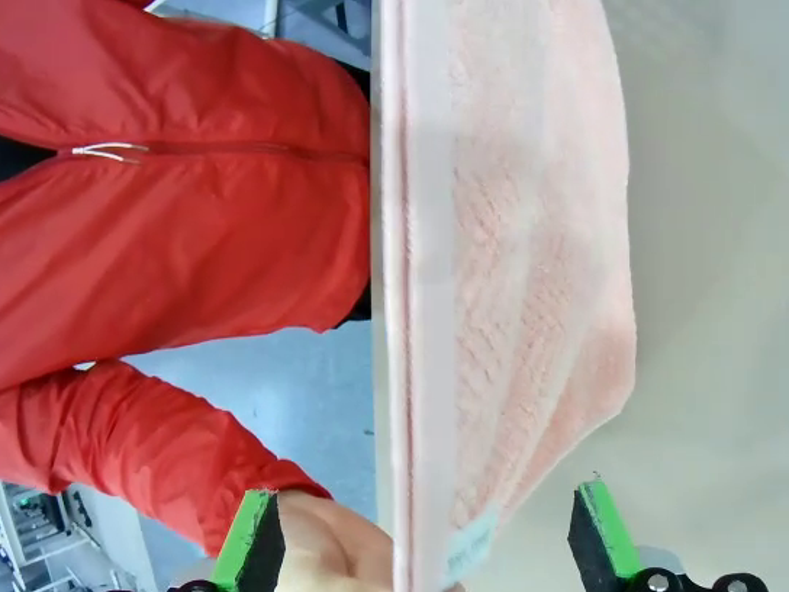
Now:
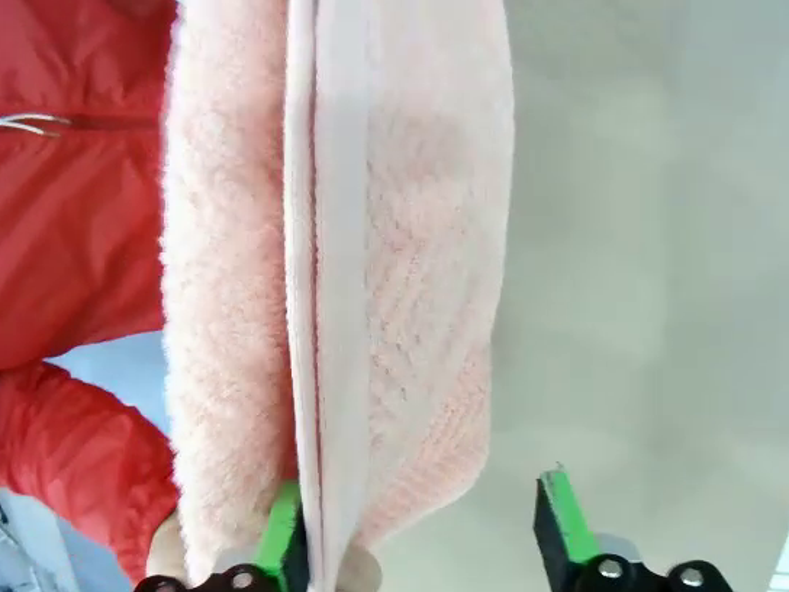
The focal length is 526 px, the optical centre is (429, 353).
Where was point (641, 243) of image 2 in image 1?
[695, 252]
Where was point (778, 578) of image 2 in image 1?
out of view
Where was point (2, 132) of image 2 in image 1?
[84, 160]
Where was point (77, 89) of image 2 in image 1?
[153, 118]
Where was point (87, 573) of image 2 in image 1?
[168, 576]
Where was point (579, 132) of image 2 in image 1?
[631, 145]
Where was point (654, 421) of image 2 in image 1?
[711, 430]
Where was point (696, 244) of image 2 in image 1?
[749, 252]
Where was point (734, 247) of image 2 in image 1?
[786, 254]
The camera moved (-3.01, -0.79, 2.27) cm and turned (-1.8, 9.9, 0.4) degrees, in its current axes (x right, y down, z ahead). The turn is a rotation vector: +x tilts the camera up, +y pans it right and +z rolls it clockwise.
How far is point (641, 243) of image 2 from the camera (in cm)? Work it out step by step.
In image 1: (695, 252)
Lens distortion: too large to triangulate
Depth ≈ 47.1 cm
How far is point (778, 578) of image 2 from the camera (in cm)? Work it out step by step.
In image 1: out of view, so can't triangulate
Depth ≈ 60.1 cm
